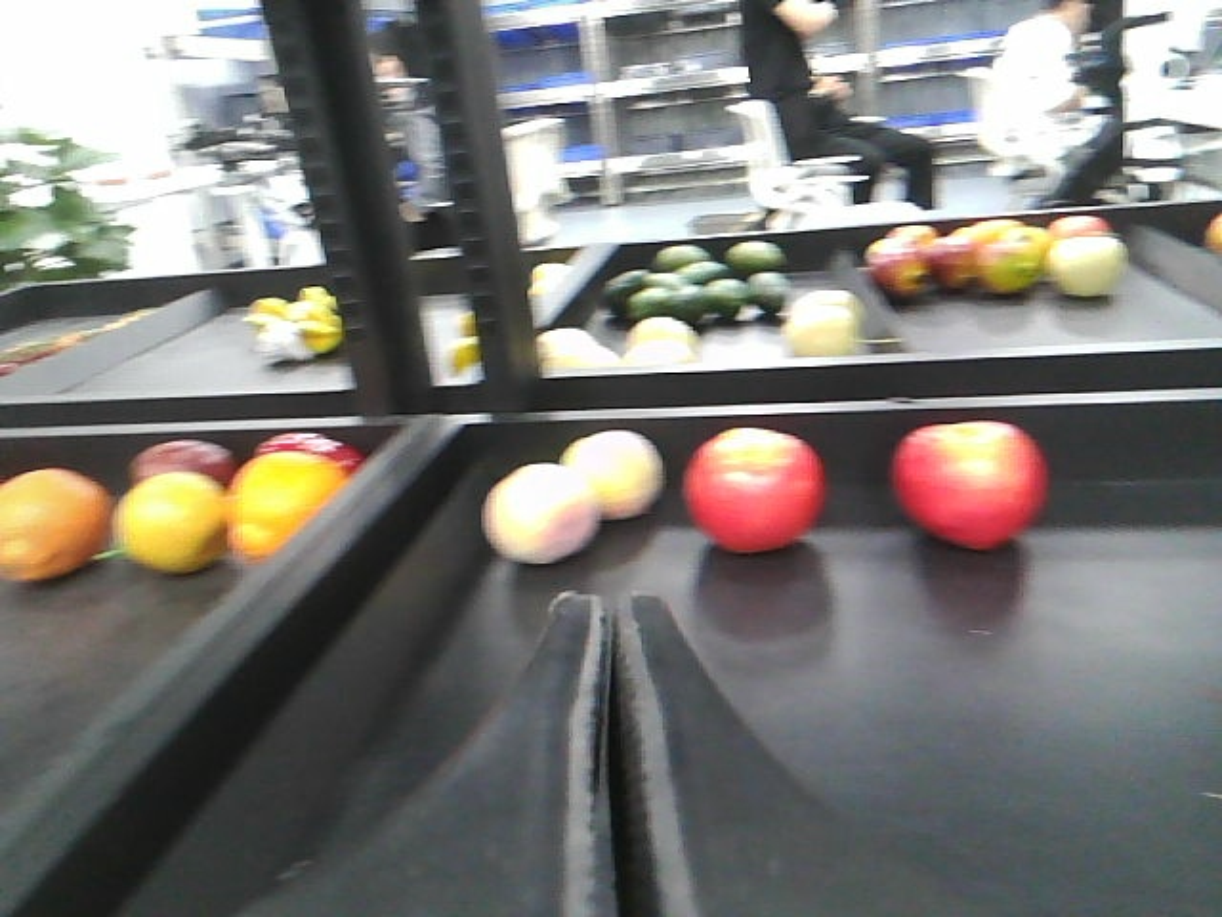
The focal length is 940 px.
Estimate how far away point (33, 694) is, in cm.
63.7
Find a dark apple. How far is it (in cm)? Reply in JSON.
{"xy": [969, 478], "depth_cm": 65.4}
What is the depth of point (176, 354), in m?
1.487
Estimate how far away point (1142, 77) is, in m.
1.979
